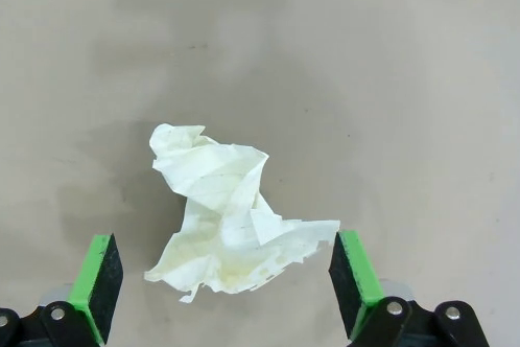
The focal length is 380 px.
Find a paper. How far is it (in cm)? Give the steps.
Pixel: (231, 246)
Opposite edges: (240, 290), (245, 146)
Apparent size = √((245 - 240)² + (290 - 146)²) = 144 px
Actual size ≈ 5.7 cm
Distance = focal length · actual size / apparent size = 380 · 5.7 / 144 = 15.0 cm
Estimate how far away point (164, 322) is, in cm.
19.6
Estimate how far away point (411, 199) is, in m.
0.20
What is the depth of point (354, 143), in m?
0.18
